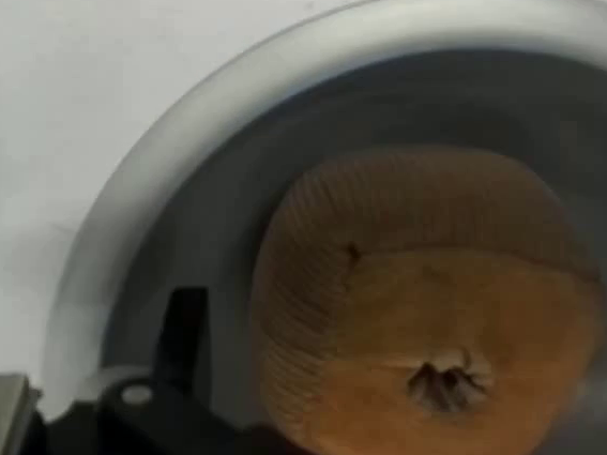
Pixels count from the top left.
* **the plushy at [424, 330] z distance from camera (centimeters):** 13.9
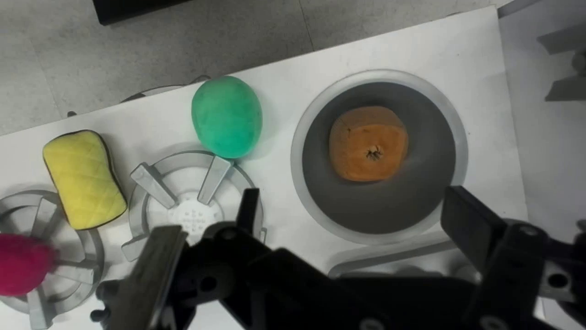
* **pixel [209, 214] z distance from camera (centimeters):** 32.2
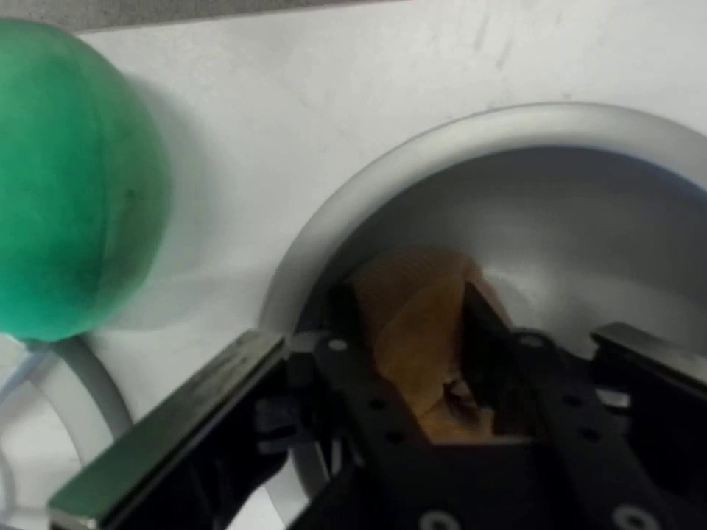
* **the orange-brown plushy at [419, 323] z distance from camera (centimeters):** 14.1
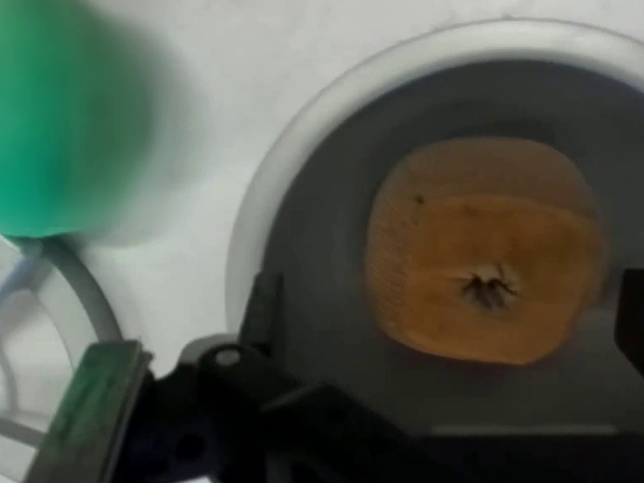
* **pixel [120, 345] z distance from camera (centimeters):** 11.9
